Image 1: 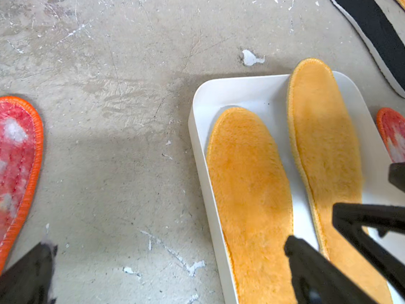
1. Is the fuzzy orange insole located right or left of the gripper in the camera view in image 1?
right
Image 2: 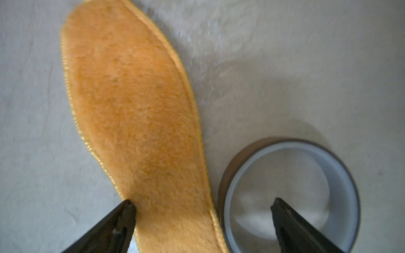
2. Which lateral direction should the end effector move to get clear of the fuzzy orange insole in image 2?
right
